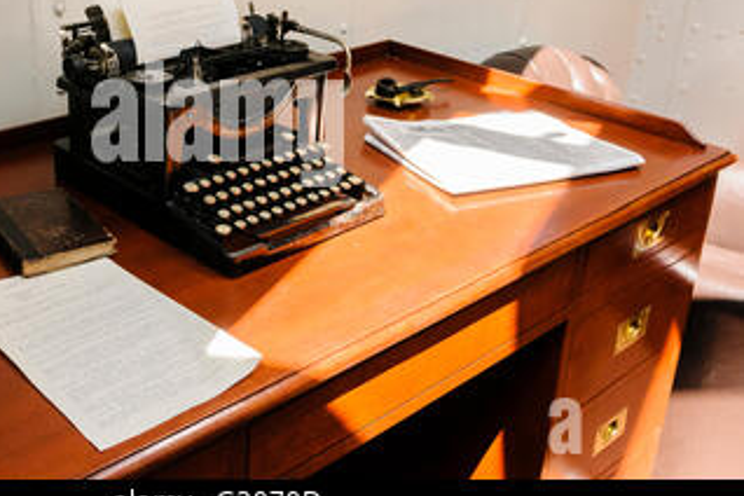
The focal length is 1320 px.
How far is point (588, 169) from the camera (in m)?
1.554
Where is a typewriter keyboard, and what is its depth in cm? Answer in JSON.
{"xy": [267, 195], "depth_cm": 140.7}
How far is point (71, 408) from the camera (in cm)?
112.1
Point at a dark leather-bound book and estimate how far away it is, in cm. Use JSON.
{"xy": [43, 230], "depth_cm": 135.8}
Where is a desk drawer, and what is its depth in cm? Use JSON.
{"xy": [408, 377], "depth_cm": 131.5}
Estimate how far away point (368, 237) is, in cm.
141.0
